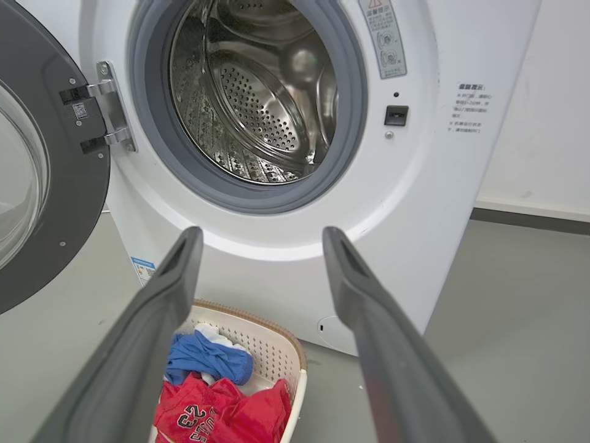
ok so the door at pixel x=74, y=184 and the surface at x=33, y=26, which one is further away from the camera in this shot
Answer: door at pixel x=74, y=184
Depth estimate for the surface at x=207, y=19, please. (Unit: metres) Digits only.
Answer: 0.685
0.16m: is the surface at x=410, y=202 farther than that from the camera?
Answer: Yes.
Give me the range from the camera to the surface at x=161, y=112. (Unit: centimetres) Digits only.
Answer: 46.4
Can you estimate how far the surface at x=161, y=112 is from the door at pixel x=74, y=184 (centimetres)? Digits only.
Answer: 17.5
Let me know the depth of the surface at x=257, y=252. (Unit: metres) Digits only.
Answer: 0.520
